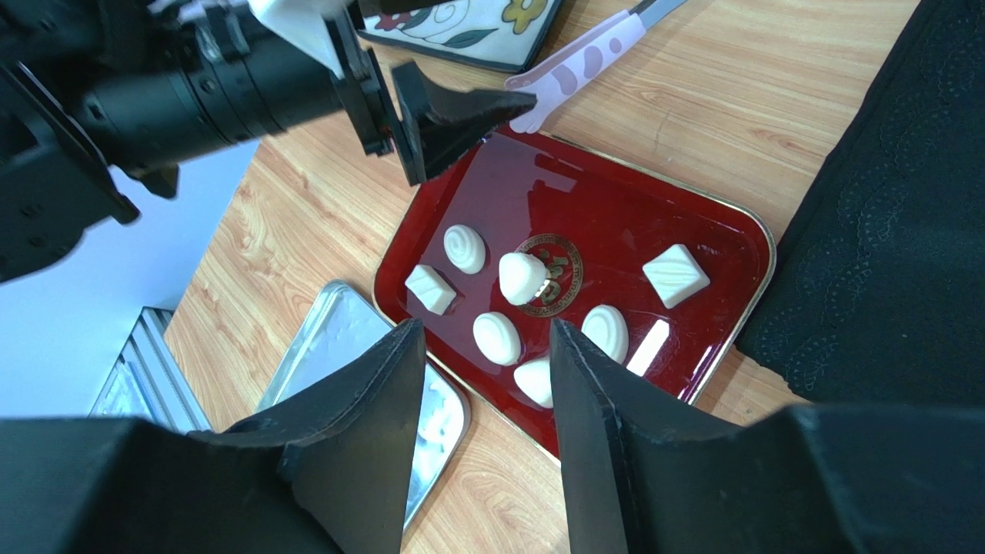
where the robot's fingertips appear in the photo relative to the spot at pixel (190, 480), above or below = above
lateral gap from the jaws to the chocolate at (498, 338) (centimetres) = right: 0.8
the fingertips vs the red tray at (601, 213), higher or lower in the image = lower
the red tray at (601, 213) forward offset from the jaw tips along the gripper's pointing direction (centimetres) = 14.4
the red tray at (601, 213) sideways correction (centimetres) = right: 7.2
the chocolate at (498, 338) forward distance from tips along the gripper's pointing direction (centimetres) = 8.9
